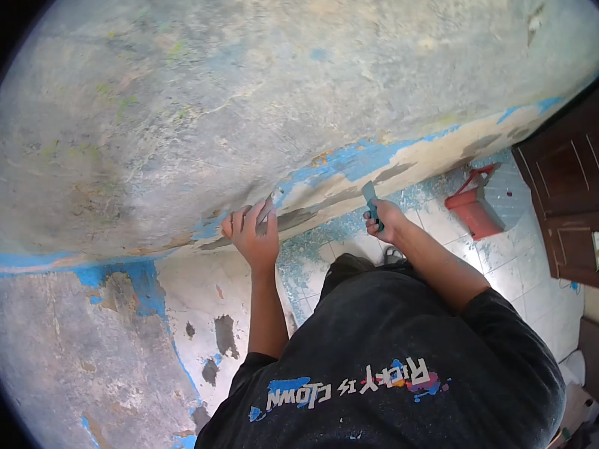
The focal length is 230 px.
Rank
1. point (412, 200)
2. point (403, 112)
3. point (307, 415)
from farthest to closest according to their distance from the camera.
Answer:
point (412, 200), point (403, 112), point (307, 415)

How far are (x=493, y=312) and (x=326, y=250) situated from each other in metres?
1.339

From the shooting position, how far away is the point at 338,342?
25.5 cm

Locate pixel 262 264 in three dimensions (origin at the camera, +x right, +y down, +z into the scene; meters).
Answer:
(-0.073, 0.078, 0.444)

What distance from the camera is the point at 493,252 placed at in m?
1.130

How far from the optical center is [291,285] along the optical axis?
1.609m

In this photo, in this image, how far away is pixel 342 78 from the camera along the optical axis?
0.822 feet

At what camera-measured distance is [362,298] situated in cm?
33.3

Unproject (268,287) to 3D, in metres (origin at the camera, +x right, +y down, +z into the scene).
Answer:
(-0.064, 0.125, 0.450)

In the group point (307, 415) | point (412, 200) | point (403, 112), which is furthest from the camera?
point (412, 200)

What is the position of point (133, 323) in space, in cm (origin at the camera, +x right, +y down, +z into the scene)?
(-57.1, 31.9, 57.1)

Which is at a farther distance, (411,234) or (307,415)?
(411,234)

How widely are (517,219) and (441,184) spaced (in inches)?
23.54

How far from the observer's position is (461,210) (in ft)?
3.732

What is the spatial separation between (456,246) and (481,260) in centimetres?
21.9

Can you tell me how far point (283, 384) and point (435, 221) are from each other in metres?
1.390

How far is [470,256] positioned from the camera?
1.194m

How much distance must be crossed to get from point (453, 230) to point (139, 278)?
1669 mm

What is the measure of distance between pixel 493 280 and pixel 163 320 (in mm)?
1881

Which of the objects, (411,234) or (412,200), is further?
(412,200)

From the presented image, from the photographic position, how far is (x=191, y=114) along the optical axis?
224mm

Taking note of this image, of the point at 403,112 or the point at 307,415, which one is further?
the point at 403,112

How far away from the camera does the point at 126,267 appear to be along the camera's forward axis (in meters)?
0.612
